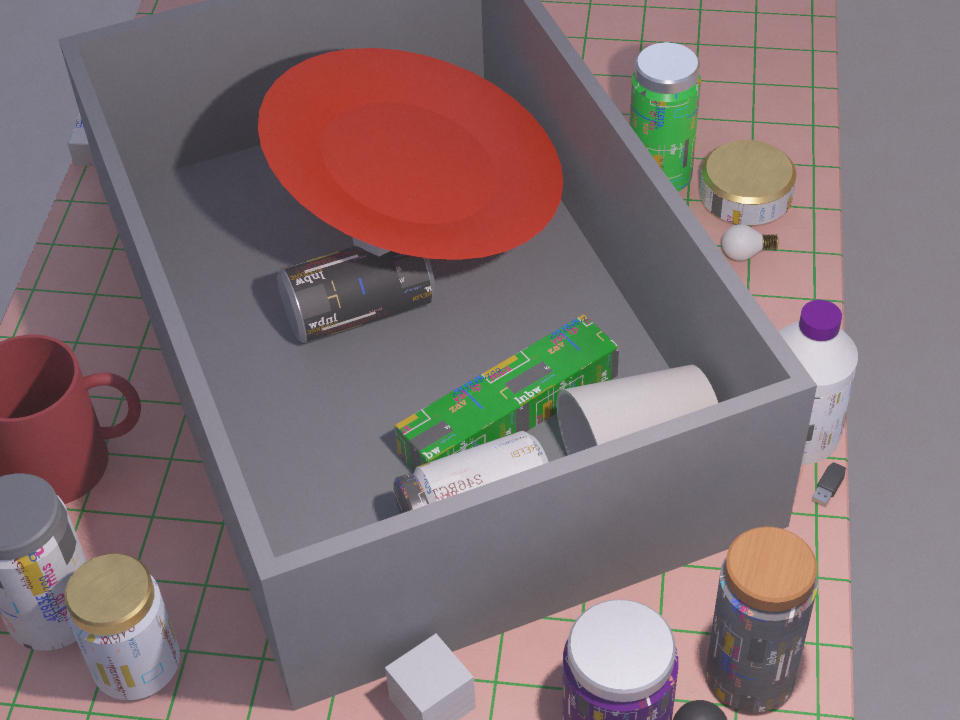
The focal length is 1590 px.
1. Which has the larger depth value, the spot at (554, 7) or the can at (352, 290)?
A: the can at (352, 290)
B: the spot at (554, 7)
B
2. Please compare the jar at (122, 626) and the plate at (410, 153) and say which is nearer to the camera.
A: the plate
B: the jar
B
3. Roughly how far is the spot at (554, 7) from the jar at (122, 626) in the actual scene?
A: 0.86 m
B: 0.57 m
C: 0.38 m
A
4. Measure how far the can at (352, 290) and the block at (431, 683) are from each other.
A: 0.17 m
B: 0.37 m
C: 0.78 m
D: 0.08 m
B
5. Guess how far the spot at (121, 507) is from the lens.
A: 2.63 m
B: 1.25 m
B
